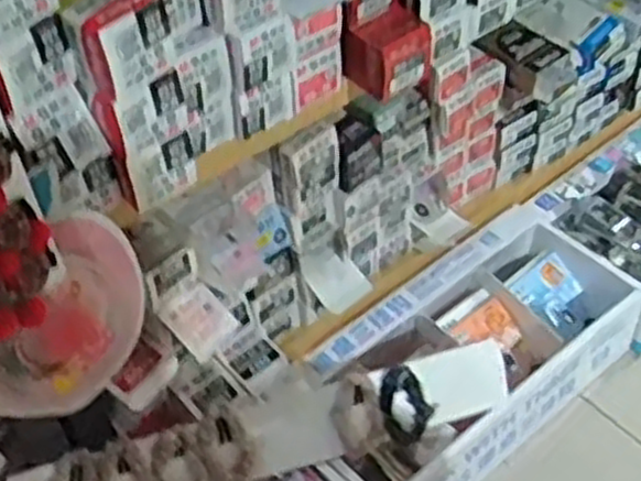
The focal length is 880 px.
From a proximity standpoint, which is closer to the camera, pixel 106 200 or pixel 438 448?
pixel 106 200

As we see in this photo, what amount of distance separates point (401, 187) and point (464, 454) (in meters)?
0.26

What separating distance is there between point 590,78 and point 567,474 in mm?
427

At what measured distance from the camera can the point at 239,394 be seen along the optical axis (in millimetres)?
768

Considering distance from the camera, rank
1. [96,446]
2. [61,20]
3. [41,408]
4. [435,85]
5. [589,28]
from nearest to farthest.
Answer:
1. [61,20]
2. [41,408]
3. [96,446]
4. [435,85]
5. [589,28]

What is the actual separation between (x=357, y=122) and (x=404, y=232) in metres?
0.16

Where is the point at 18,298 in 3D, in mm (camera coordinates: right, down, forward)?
(-167, 32, 486)

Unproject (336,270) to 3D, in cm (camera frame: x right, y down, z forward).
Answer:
(1.5, 2.8, 81.6)

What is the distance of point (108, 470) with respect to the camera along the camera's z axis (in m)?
0.70

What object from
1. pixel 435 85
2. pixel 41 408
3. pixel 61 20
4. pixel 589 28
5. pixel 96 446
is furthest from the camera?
pixel 589 28

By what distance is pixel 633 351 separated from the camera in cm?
97.6

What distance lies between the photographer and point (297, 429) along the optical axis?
776 millimetres

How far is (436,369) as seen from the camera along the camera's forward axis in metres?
0.79

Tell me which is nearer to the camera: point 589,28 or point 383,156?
point 383,156

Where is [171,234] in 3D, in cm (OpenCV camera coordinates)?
(-11.7, -0.4, 69.0)

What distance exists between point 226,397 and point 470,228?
33.0 cm

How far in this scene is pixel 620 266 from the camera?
36.84 inches

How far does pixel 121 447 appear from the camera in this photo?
716 mm

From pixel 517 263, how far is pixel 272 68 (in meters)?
0.48

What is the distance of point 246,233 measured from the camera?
724 millimetres

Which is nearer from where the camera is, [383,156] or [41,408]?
[41,408]

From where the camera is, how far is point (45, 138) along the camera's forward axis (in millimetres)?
516

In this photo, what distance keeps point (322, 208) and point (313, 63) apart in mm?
192
